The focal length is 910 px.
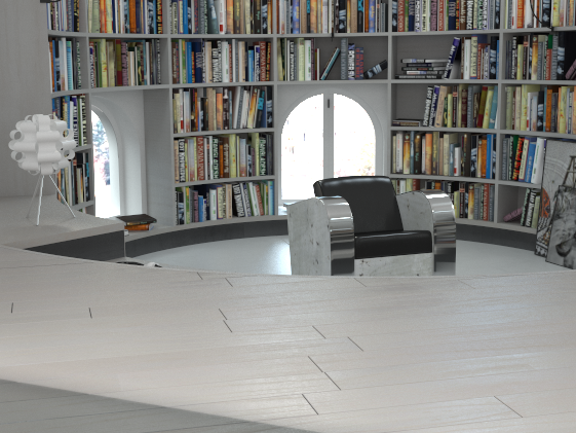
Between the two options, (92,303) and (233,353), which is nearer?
(233,353)

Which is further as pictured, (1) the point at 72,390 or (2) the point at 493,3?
(2) the point at 493,3

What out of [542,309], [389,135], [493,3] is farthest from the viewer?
[389,135]

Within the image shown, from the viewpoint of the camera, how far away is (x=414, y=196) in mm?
5656

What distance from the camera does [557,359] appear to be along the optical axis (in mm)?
2412

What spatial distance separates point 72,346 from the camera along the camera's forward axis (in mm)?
2527

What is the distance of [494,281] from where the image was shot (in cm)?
324

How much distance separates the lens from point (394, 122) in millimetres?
7501

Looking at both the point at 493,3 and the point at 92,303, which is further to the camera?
the point at 493,3

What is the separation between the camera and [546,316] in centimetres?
281

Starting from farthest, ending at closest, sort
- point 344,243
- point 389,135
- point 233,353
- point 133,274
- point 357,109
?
point 357,109, point 389,135, point 344,243, point 133,274, point 233,353

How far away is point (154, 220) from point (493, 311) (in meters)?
4.47

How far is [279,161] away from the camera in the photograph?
26.4ft

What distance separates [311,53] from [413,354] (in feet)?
17.5

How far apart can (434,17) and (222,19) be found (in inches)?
66.2

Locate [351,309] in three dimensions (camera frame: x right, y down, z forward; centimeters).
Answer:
(20, 29, 289)

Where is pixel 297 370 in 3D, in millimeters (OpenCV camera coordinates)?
(23, 392, 2326)

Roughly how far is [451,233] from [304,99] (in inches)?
111

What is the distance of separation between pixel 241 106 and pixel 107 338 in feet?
16.3

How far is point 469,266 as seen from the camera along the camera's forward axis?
648 cm

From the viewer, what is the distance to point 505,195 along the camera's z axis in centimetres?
724

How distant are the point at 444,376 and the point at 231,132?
5.25 metres

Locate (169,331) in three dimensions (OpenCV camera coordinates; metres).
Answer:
(-0.35, 0.34, 2.66)
